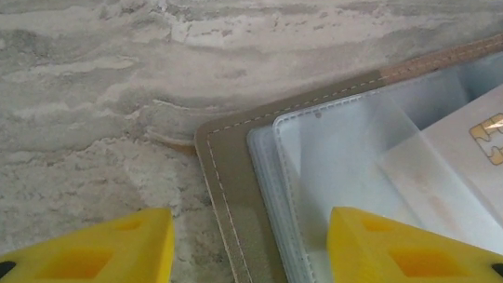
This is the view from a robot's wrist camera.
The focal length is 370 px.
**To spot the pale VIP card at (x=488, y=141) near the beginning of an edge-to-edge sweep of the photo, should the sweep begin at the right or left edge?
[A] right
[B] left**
A

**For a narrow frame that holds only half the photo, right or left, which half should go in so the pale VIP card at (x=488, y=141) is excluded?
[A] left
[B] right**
A

